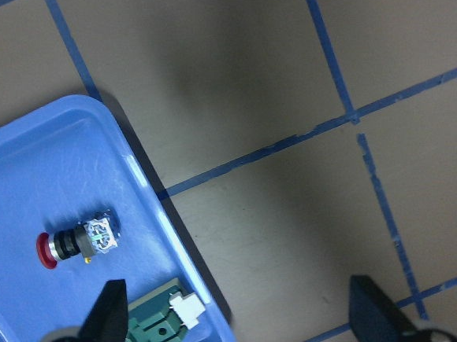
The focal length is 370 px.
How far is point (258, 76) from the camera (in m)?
0.379
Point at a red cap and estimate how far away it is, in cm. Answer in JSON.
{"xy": [46, 257], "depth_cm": 36.6}
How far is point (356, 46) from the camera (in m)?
0.379
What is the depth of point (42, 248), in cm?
36.6
